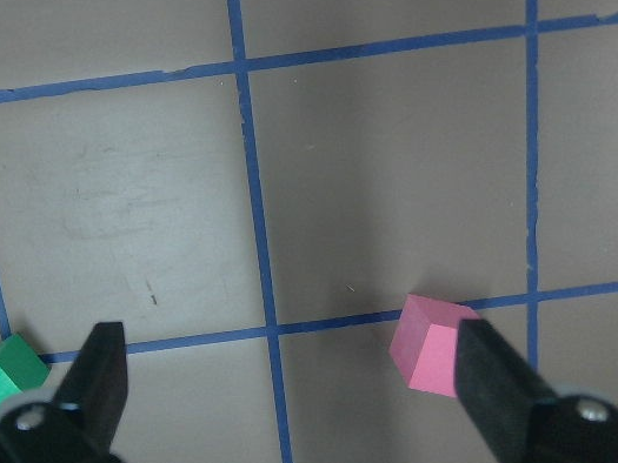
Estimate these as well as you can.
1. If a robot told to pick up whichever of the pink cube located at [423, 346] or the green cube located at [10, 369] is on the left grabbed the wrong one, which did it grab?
The pink cube.
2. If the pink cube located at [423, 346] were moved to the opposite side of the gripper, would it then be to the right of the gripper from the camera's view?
No.
